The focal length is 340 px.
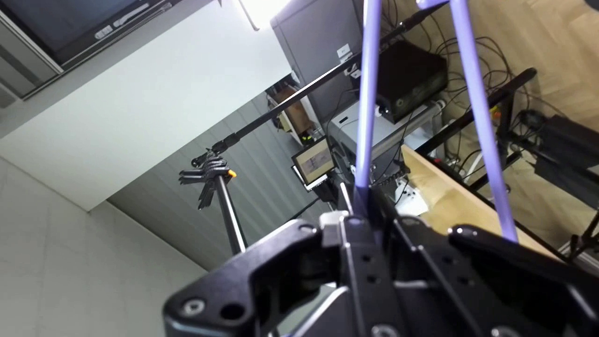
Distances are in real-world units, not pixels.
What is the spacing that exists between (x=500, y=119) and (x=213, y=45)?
76.59 inches

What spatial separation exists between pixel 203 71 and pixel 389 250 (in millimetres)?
2618

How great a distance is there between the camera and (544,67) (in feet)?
5.72

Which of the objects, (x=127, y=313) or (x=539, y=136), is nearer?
(x=539, y=136)

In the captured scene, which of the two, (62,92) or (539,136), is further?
(62,92)

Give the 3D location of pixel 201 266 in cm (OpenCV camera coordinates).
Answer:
(-126.6, 122.7, 437.7)

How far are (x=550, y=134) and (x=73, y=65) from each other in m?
3.19

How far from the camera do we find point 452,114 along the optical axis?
2.71 m

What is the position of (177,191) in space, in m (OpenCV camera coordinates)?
(-1.288, 0.222, 3.576)

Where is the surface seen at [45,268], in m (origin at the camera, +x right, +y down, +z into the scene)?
(-1.502, 0.578, 2.016)

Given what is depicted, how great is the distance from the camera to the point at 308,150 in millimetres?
3021

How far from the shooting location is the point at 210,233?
4.13 meters

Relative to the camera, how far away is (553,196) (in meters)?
2.31

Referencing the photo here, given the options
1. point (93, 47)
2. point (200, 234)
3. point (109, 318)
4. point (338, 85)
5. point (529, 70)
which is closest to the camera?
point (529, 70)

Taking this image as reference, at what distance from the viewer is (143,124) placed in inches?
101.59

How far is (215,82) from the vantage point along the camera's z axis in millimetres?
2609

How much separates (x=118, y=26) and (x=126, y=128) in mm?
767

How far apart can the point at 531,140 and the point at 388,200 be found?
91.51 inches

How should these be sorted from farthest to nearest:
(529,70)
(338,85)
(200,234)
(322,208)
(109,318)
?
(322,208) > (200,234) > (338,85) > (109,318) > (529,70)

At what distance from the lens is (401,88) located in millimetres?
2441

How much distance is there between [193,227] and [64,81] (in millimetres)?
2031

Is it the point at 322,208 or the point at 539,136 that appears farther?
the point at 322,208

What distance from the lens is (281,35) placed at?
265.2 cm
